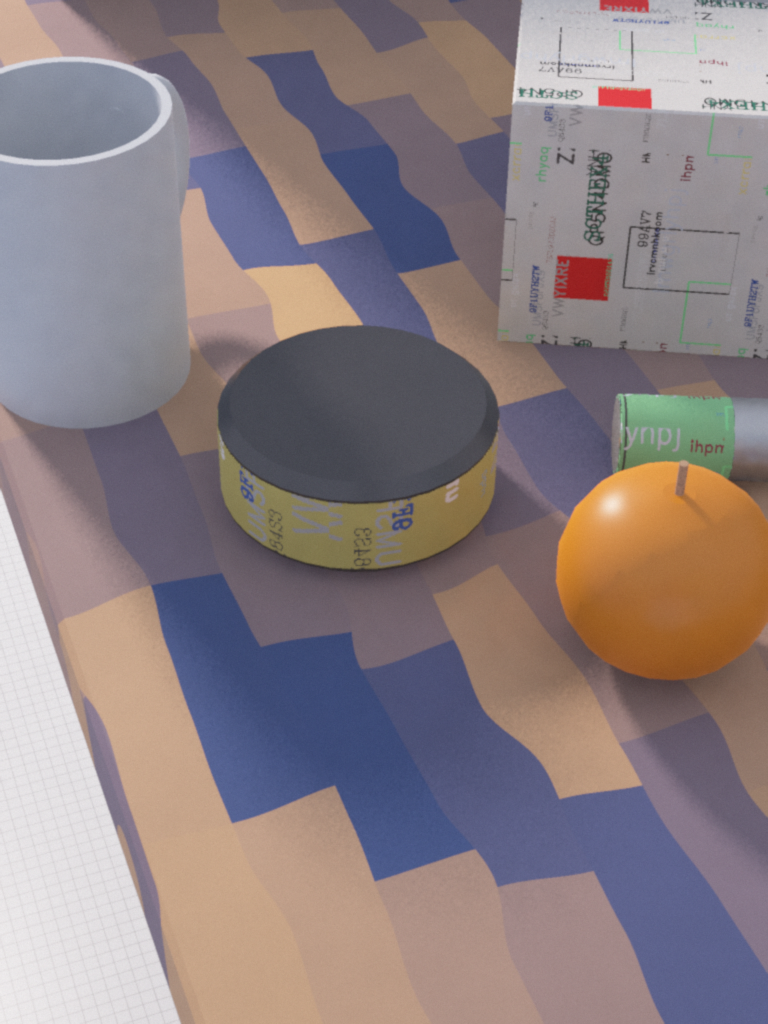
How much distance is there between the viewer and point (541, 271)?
0.598 metres

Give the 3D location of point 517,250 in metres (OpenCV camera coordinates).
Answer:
(0.044, -0.087, 0.593)

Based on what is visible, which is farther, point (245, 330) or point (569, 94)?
point (245, 330)

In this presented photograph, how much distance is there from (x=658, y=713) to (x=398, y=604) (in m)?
0.082

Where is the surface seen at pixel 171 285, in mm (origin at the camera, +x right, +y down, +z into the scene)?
(-68, -72, 569)

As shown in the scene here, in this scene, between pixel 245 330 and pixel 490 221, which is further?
pixel 490 221

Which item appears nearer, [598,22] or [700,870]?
[700,870]

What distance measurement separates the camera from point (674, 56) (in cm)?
58.3

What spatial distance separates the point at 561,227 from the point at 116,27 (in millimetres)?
302

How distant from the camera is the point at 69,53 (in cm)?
77.7

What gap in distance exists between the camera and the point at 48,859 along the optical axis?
1.499 m

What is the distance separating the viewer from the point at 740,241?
22.95 inches

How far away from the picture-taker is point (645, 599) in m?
0.463

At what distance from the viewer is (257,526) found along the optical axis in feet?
1.733

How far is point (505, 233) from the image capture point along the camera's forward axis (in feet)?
1.935

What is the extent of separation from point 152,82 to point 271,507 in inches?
5.61

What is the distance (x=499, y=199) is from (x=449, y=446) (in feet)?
0.658
